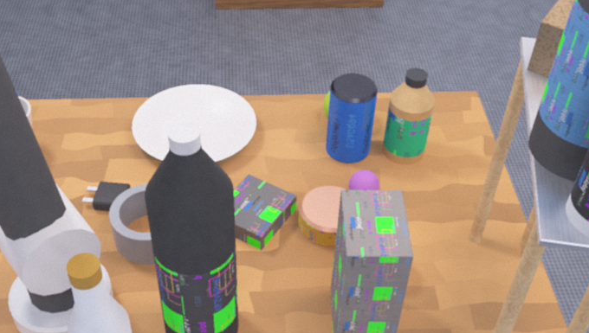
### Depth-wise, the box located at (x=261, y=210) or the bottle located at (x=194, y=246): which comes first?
Measured from the camera, the closer of the box located at (x=261, y=210) and the bottle located at (x=194, y=246) is the bottle.

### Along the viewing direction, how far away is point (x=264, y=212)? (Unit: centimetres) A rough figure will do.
Point (x=264, y=212) has a depth from the camera of 102 cm.

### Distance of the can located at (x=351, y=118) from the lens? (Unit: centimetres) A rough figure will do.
In this image, the depth of the can located at (x=351, y=118) is roughly 107 cm.

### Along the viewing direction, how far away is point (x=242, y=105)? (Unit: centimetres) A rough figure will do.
The picture puts point (x=242, y=105) at a depth of 119 cm.

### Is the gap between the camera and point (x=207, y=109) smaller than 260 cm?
Yep.

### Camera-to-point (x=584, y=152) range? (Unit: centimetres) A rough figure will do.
Along the camera's viewing axis, point (x=584, y=152) is 66 cm out.

